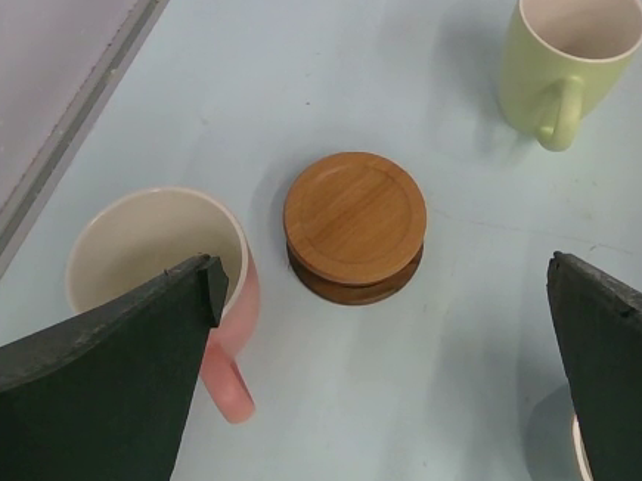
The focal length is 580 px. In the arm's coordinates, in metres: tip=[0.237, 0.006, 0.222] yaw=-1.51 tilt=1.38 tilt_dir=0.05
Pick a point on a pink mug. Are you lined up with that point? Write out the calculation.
Pink mug: at (148, 232)
Where the gripper would land if lowered vertically: (368, 409)
Offset right in the picture ≈ -0.116 m
Offset up in the picture ≈ 0.074 m
Picture right, in the arm's axes = (cos(yaw), sin(yaw)) = (cos(-1.51), sin(-1.51)) = (0.061, -0.998)
Picture up, in the arm's axes = (-sin(yaw), cos(yaw)) = (0.998, 0.061)
Move = offset right * picture right + offset up * picture up = -0.116 * (0.061, -0.998) + 0.074 * (0.998, 0.061) = (0.067, 0.120) m
Target = tip + move = (0.237, 0.006) + (0.067, 0.120) = (0.304, 0.126) m
Length of the move = sqrt(0.067^2 + 0.120^2) = 0.137 m
Lined up (within 0.02 m)? 0.137 >= 0.02, so no
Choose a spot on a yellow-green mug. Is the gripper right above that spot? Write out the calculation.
Yellow-green mug: at (577, 30)
Where the gripper would land if lowered vertically: (368, 409)
Offset right in the picture ≈ 0.142 m
Offset up in the picture ≈ 0.240 m
Picture right, in the arm's axes = (cos(yaw), sin(yaw)) = (cos(-1.51), sin(-1.51)) = (0.061, -0.998)
Picture up, in the arm's axes = (-sin(yaw), cos(yaw)) = (0.998, 0.061)
Move = offset right * picture right + offset up * picture up = 0.142 * (0.061, -0.998) + 0.240 * (0.998, 0.061) = (0.248, -0.127) m
Target = tip + move = (0.237, 0.006) + (0.248, -0.127) = (0.485, -0.121) m
Length of the move = sqrt(0.248^2 + (-0.127)^2) = 0.279 m
Lined up (within 0.02 m)? 0.279 >= 0.02, so no
